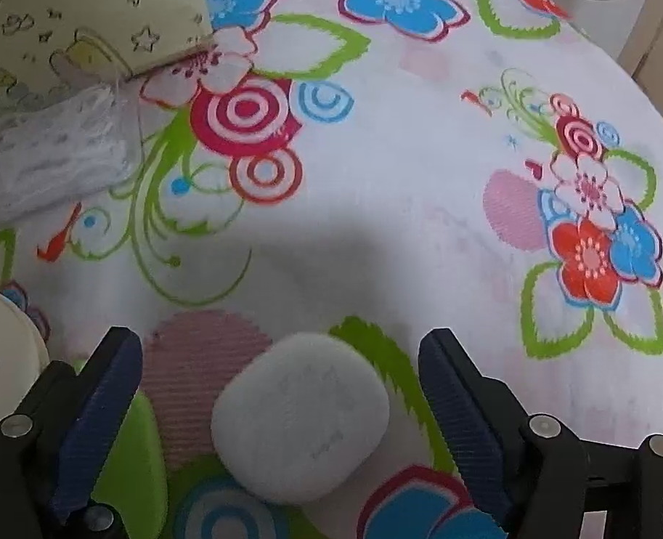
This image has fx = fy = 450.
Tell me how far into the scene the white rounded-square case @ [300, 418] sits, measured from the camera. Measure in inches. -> Maybe 4.8 inches.
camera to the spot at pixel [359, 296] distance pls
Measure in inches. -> Around 6.2 inches.
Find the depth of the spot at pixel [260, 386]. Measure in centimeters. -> The spot at pixel [260, 386] sits about 12.9 centimeters away.
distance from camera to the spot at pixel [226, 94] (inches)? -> 7.8 inches, roughly.
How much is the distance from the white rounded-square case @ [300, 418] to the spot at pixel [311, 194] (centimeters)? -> Around 8.9 centimeters.
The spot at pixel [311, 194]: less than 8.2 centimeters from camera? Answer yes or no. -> no
